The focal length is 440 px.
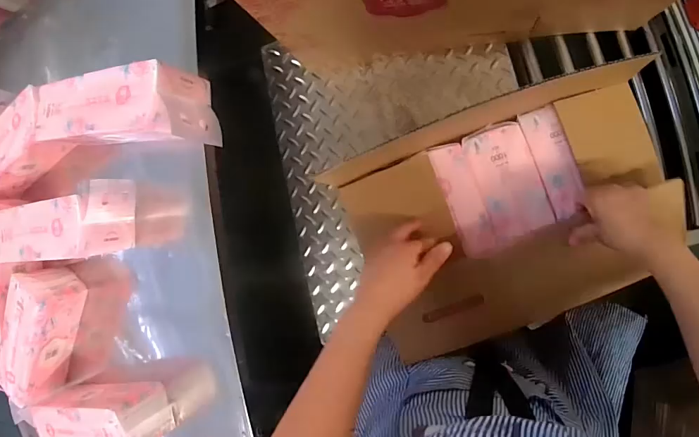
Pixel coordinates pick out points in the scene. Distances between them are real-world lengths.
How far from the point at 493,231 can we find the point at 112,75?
1.740 ft

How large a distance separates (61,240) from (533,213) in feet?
2.09

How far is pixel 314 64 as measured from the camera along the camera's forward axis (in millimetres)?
819

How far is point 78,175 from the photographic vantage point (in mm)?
731

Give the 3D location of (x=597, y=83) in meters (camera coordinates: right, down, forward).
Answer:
(0.327, -0.188, 0.492)

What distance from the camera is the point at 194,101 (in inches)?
21.60

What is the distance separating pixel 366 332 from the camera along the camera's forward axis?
40.7 cm

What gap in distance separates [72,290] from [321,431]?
1.675ft

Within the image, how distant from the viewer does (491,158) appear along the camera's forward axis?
1.798 ft

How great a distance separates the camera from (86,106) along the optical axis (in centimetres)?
48.3

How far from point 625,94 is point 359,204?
1.307 feet

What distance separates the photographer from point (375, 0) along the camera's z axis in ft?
1.82

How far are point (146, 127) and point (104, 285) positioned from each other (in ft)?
1.27

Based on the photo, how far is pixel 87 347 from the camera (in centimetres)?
70.4

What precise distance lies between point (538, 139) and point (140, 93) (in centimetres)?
49.9

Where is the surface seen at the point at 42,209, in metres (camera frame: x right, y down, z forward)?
(-0.439, -0.027, 0.511)

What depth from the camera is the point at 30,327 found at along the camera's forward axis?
0.54 meters

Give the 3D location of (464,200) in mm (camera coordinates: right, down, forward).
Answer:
(149, -26, 556)
